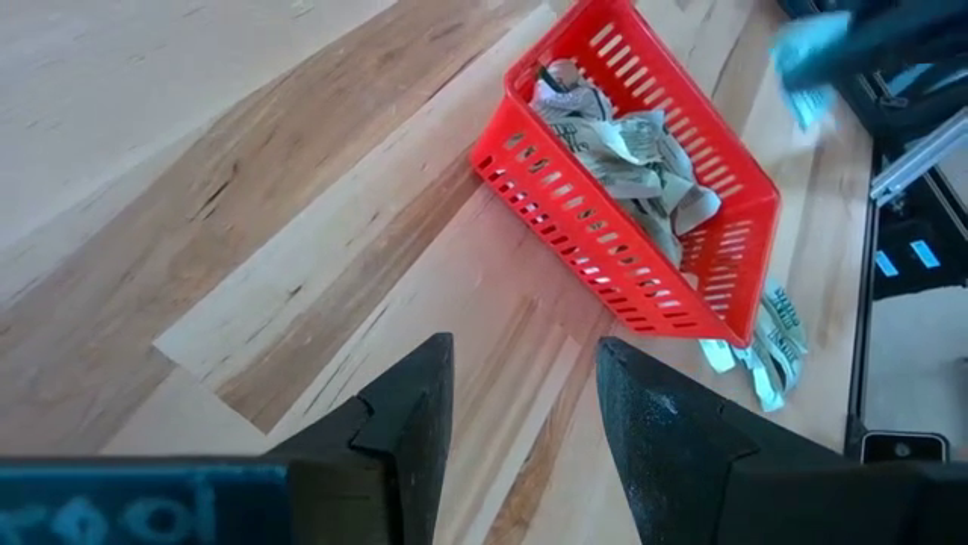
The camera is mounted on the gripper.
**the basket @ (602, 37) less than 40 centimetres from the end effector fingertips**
yes

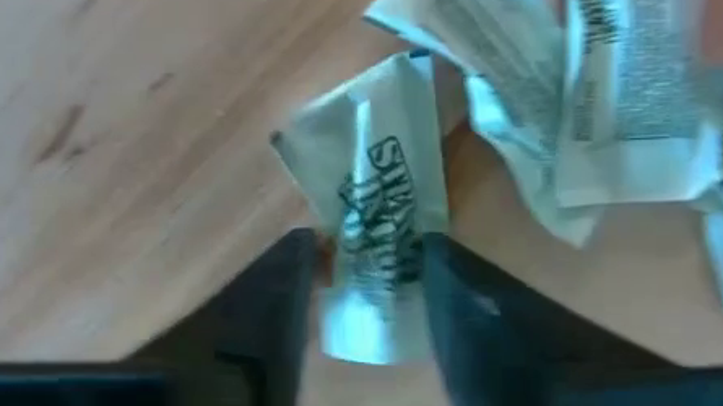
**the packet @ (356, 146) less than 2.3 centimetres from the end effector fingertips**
no

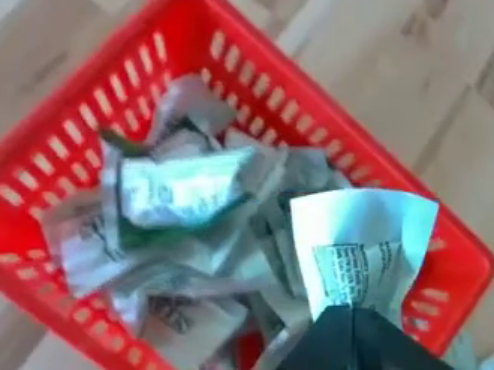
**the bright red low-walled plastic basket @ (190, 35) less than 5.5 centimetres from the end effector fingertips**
no

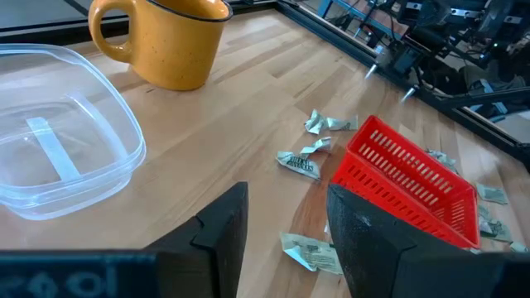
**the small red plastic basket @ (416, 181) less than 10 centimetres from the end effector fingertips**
no

